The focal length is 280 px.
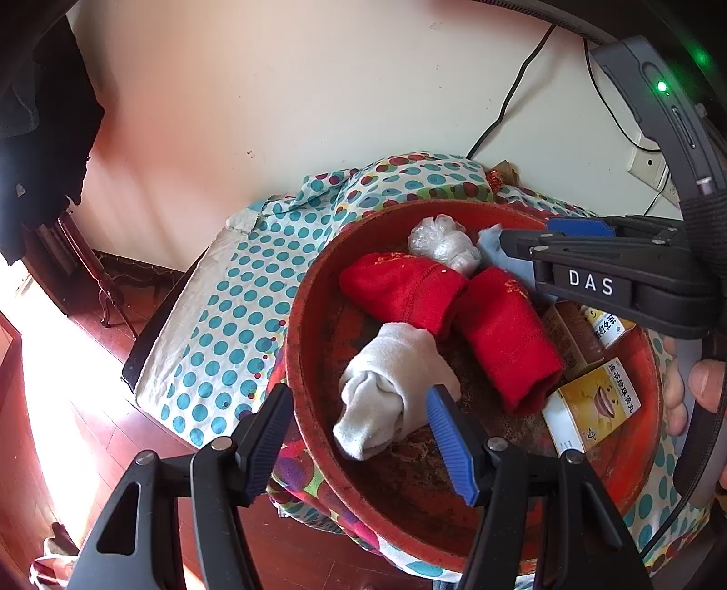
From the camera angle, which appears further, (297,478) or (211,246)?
(211,246)

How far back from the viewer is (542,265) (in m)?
0.097

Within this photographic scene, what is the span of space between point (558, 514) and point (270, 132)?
0.621 meters

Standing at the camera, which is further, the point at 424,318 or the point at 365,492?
the point at 424,318

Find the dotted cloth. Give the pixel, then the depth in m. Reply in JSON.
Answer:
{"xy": [226, 317], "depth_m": 0.404}

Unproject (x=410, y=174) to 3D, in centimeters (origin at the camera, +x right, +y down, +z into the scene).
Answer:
(6.9, -18.5, 33.2)

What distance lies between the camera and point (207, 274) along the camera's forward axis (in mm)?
464

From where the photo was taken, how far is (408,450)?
0.155m

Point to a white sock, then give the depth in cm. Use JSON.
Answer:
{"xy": [390, 390], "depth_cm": 13.4}

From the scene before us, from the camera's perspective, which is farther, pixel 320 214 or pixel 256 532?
pixel 256 532

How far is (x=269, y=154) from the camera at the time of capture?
0.489m

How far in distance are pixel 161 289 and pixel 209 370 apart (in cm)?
101.6

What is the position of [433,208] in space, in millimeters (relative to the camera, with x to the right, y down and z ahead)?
(75, -107, 259)

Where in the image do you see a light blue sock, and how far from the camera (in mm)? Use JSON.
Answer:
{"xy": [491, 247], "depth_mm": 212}

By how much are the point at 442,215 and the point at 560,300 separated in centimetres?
13.0

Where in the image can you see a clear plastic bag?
[443, 242]

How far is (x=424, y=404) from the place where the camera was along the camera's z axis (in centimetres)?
14.2

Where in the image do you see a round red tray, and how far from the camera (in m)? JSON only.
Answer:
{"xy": [314, 290], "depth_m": 0.192}

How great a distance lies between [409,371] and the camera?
0.139 meters

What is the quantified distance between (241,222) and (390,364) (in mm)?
524

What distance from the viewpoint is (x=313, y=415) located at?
134mm

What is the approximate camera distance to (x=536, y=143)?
31.6cm
